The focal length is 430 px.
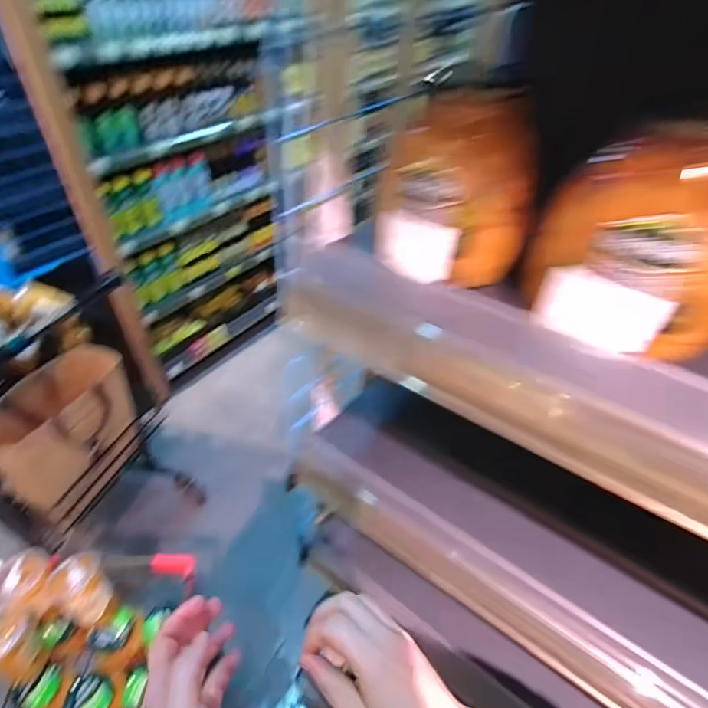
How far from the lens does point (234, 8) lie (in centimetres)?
190.2

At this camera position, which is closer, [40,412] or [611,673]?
[611,673]

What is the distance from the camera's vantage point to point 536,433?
30.4 centimetres

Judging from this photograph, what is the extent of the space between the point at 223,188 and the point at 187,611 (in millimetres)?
2014

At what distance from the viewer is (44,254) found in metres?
1.51

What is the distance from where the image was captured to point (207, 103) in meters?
1.94

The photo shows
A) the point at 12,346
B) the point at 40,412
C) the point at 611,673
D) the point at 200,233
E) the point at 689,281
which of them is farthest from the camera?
the point at 200,233

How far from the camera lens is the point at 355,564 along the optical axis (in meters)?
0.68

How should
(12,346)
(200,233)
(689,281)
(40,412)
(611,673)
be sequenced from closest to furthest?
(689,281) < (611,673) < (12,346) < (40,412) < (200,233)

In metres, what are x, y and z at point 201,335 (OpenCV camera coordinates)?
(-0.881, -0.086, 2.404)

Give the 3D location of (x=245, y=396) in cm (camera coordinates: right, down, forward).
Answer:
(-57.4, 23.4, 218.8)

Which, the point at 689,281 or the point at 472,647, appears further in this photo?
the point at 472,647

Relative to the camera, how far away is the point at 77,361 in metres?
1.06

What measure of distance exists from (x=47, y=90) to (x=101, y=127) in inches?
9.08

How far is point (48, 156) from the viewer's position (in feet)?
4.68

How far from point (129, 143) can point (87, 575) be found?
1.62 m

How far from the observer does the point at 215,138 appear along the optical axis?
2.04m

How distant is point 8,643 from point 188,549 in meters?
0.79

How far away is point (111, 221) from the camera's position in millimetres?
1707

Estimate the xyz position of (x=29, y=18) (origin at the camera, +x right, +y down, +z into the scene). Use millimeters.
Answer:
(-961, -973, 1284)

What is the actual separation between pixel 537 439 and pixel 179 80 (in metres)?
2.08

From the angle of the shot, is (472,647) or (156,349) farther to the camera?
(156,349)

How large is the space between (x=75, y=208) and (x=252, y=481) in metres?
1.41
